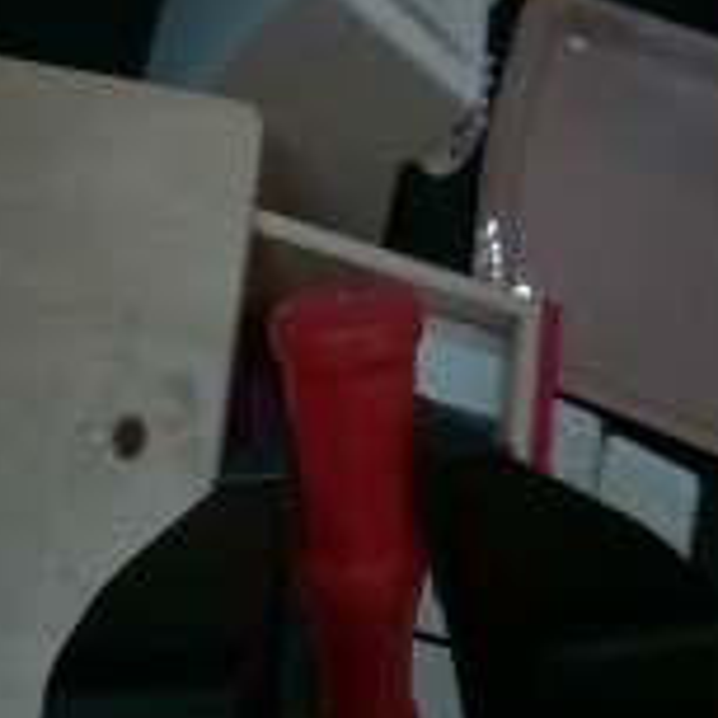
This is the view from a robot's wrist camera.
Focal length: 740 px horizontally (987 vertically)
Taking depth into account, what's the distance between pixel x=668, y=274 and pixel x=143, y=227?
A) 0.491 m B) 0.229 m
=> B
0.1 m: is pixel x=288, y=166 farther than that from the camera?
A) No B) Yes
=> B
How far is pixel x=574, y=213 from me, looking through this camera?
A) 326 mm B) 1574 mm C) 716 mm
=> A
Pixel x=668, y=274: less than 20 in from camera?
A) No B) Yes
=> B
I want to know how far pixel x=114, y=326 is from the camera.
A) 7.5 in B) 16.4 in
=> A
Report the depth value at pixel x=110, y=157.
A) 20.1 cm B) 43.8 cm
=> A
